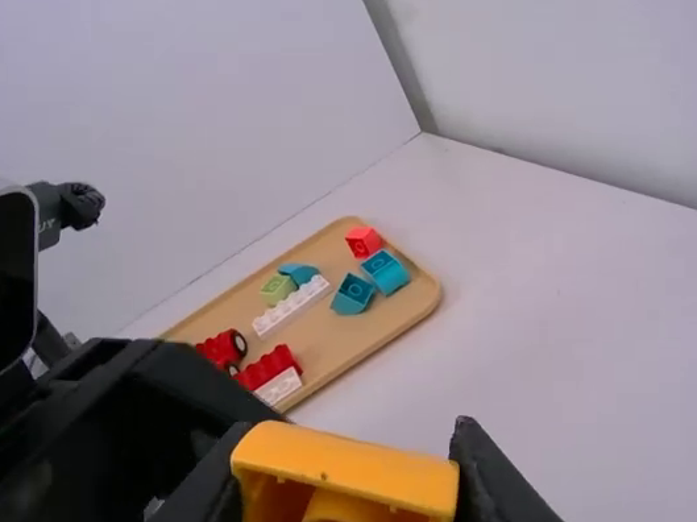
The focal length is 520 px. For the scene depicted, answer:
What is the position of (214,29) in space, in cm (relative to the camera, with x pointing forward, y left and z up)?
(66.7, 17.5, 30.1)

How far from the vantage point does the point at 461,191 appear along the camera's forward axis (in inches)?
24.70

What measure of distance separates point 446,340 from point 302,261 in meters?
0.275

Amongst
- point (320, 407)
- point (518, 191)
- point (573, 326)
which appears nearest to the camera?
point (573, 326)

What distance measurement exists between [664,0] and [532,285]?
232 millimetres

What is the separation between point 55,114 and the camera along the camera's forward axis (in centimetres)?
62.5

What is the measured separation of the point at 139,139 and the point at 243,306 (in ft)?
0.858

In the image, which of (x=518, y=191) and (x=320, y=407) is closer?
(x=320, y=407)

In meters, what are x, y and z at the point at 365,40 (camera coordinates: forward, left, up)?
(0.756, -0.025, 0.324)

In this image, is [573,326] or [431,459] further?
[573,326]

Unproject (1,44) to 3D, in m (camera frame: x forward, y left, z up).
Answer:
(0.581, 0.396, 0.248)

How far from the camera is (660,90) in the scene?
0.419m

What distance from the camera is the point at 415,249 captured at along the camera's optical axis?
1.878 ft

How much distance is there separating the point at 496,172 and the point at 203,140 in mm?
391

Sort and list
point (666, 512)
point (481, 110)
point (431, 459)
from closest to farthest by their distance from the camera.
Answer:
point (431, 459), point (666, 512), point (481, 110)

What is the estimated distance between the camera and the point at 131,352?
13.9 centimetres

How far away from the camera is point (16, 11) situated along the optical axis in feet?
1.891

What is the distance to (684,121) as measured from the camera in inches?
16.38

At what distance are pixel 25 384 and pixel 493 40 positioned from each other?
0.579m

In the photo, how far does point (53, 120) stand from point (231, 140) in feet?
0.723

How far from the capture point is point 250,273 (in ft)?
2.242

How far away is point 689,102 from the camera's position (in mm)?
401

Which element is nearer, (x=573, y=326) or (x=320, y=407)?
(x=573, y=326)
